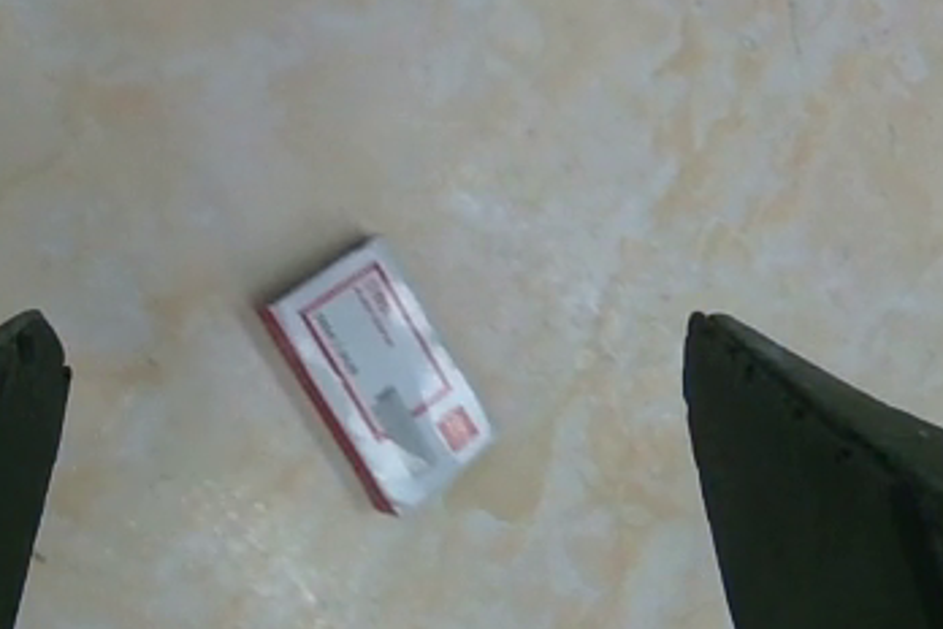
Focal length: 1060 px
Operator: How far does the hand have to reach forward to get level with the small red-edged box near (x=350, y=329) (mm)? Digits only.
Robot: 80
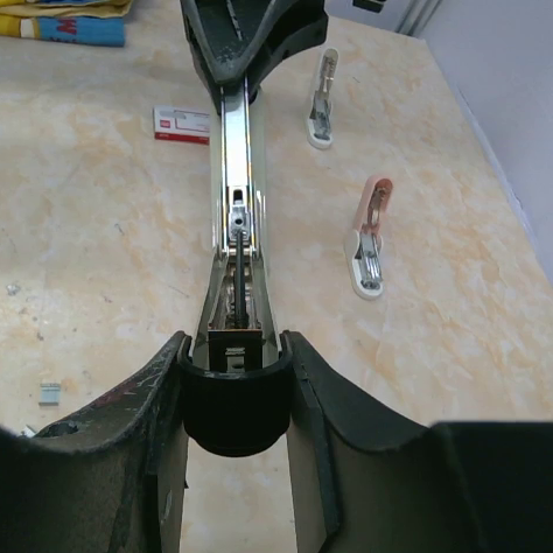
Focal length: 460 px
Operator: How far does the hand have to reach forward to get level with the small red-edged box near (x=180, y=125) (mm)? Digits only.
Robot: 330
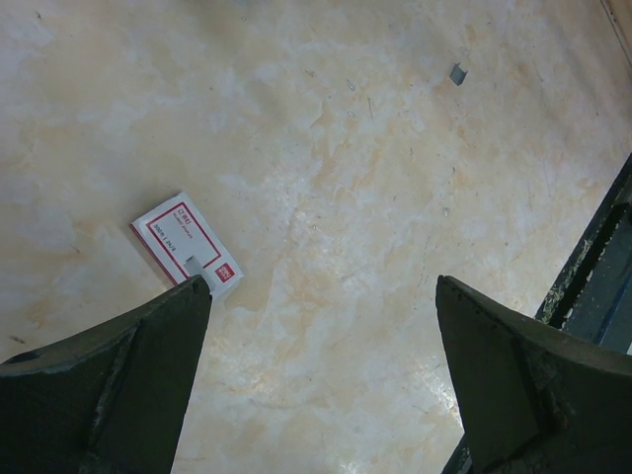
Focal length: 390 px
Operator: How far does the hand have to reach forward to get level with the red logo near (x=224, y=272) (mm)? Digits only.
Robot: 64
